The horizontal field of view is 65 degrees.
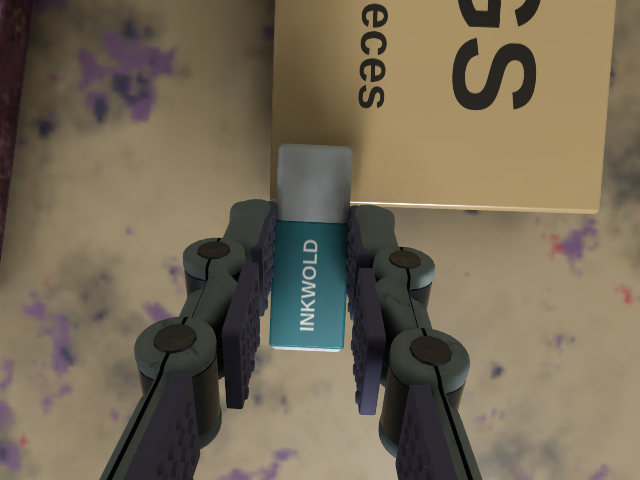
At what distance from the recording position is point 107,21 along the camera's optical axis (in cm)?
24.1

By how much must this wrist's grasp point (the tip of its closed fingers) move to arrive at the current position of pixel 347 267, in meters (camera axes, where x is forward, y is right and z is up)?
(0.010, 0.011, -0.001)

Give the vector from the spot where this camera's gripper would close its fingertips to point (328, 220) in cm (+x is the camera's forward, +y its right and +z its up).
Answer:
(0.9, 0.5, 1.3)

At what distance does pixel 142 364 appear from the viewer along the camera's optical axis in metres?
0.090

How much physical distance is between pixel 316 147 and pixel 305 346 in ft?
0.195

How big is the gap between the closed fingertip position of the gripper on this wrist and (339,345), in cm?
2.8

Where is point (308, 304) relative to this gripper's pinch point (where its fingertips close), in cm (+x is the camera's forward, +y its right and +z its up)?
(1.1, -0.1, -1.2)

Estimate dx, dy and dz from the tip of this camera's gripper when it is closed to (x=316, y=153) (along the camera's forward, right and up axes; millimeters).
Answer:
(7, 2, 33)

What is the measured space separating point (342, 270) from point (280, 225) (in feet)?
0.074

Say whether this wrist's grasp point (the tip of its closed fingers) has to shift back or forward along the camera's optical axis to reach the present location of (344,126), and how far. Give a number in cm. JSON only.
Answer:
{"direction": "forward", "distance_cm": 4.7}

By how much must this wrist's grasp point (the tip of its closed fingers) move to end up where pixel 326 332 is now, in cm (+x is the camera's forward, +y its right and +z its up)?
(1.2, 0.5, -2.0)

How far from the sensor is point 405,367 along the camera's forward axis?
0.091 m

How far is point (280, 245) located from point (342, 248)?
0.060ft

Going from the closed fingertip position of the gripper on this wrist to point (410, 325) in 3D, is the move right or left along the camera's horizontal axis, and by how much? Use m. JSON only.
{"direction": "right", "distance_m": 0.022}

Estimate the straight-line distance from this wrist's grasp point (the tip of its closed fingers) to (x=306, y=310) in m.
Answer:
0.017

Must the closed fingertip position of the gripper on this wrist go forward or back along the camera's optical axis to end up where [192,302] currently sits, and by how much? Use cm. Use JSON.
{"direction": "back", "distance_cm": 2.5}

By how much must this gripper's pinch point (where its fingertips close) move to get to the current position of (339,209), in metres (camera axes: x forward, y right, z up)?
(0.009, 0.009, 0.017)

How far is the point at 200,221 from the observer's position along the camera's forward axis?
24.9cm

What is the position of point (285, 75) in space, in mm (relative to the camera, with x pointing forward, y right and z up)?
(185, -13, 60)

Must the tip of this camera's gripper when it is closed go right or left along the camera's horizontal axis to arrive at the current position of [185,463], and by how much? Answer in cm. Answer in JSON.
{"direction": "left", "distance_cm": 2.1}
